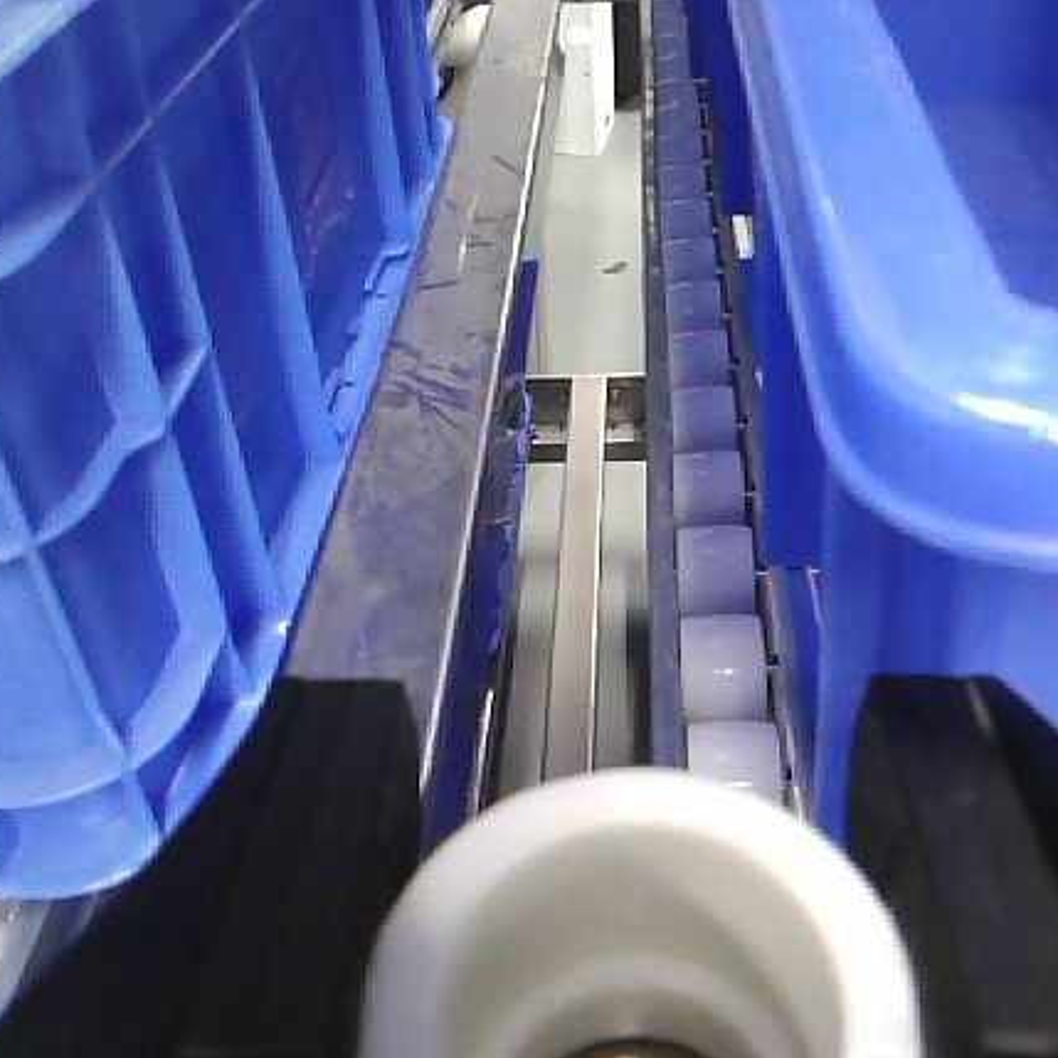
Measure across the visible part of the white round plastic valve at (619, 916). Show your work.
Physical size ≈ 3.6 cm
Edge pixels: (390, 916), (889, 916)
Size in pixels = 889 - 390 = 499 px
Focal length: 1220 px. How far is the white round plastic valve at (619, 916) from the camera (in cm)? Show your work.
Distance from the camera = focal length · physical size / size in pixels = 1220 · 3.6 / 499 = 8.8 cm
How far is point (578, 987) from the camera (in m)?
0.10
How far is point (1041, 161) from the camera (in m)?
0.50
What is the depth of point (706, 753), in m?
0.30
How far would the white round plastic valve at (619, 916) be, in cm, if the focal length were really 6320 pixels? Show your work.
Distance from the camera = focal length · physical size / size in pixels = 6320 · 3.6 / 499 = 45.6 cm
